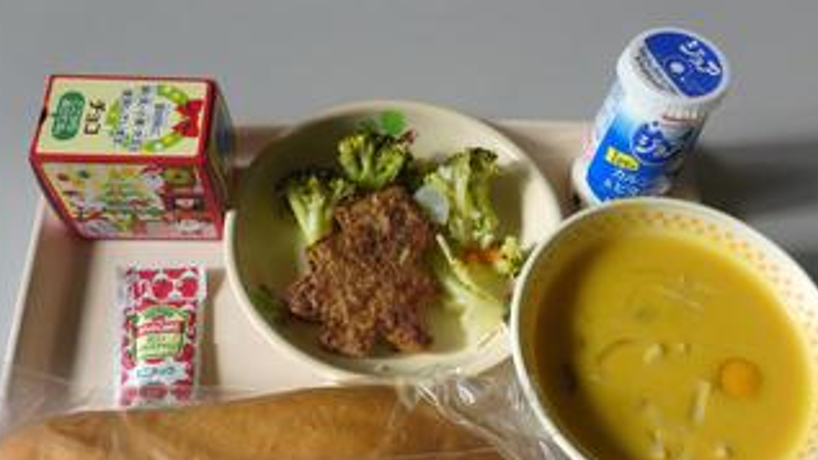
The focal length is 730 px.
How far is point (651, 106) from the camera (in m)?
0.342
